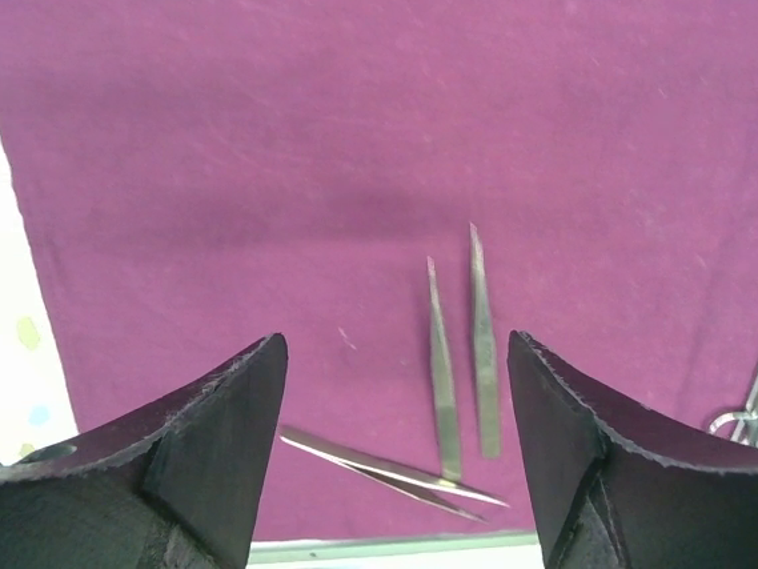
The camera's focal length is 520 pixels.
The gripper must shift which way to line up with the cloth located at (256,119), left or right? Answer in a sentence. Answer: Relative to my fingers, the cloth located at (256,119) is on my left.
i need the depth for the cloth located at (256,119)
(Unit: centimeters) Tell me briefly. Answer: The scene depth at the cloth located at (256,119) is 20.7cm.
I need the approach-axis distance from the fingertips to the tweezers located at (416,483). (Unit: centimeters) Answer in a sentence. Answer: The remaining forward travel before the fingers are even with the tweezers located at (416,483) is 1.2cm.
